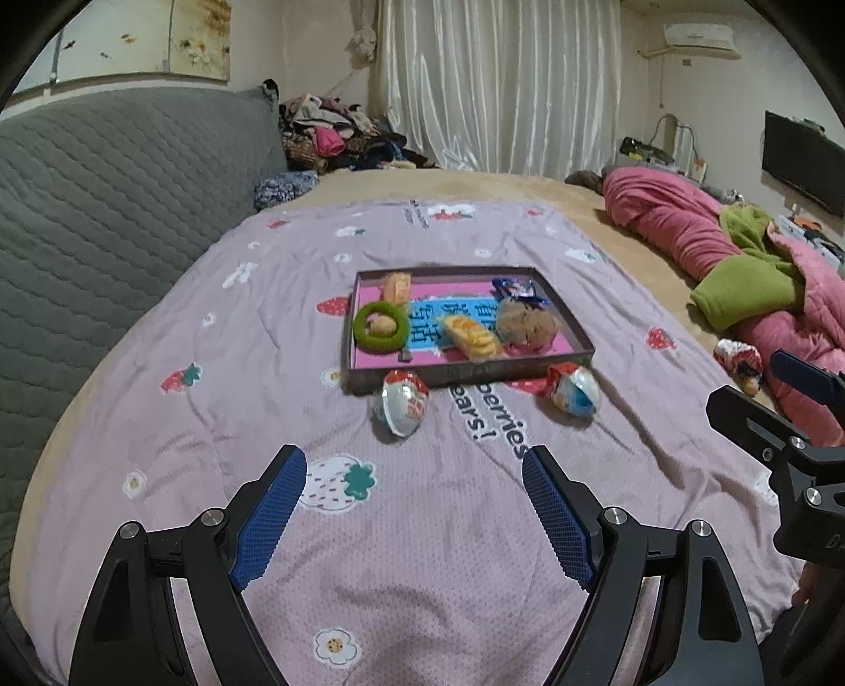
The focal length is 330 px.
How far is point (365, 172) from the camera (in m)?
1.428
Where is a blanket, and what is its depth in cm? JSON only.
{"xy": [221, 401], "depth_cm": 33.2}
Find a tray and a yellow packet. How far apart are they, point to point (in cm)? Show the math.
Tray: at (365, 380), depth ≈ 35.6 cm
Yellow packet: at (470, 337), depth ≈ 37.1 cm
Difference across the image ≈ 12.8 cm
Depth difference = 37.1 - 35.6 = 1.5 cm
Distance = √(difference across the image² + depth difference²) = √(12.8² + 1.5²) = 12.9 cm
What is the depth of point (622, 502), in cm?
23.6
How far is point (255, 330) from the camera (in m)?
0.439
